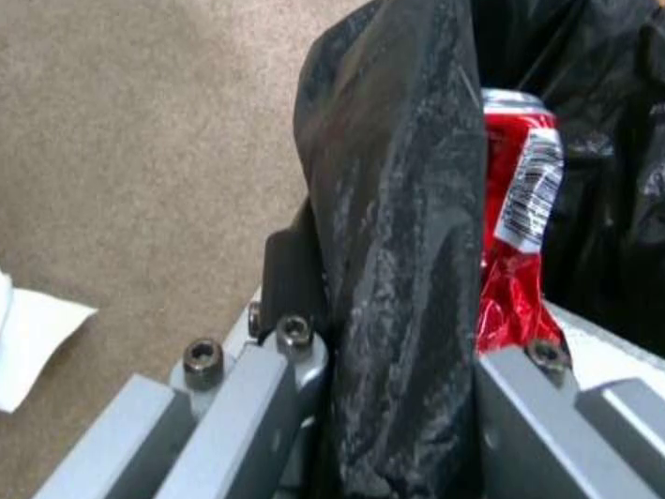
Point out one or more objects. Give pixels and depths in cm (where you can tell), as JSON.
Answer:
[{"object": "crushed red can", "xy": [517, 197], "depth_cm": 13.9}, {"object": "black bag", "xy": [402, 170]}]

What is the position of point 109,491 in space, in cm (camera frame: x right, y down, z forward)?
(-3.0, 2.5, 6.1)

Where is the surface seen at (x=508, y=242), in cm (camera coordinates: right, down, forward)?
(5.3, -0.2, 14.3)

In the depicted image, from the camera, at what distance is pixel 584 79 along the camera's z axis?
0.181 metres

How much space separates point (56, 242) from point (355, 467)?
38.8 centimetres

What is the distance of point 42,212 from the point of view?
0.383 m

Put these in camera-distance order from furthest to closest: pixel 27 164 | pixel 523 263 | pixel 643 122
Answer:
1. pixel 27 164
2. pixel 643 122
3. pixel 523 263

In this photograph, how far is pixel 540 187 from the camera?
0.444 ft

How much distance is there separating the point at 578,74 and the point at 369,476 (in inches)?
6.07

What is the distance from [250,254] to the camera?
18.49 inches

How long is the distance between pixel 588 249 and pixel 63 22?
0.518 metres

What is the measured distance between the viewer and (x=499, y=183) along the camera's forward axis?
142 millimetres

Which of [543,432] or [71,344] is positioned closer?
[543,432]

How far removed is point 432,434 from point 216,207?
421 millimetres

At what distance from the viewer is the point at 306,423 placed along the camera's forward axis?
0.089 metres

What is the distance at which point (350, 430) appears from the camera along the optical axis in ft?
0.261

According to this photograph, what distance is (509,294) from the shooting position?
14.7cm

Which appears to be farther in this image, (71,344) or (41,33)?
(41,33)
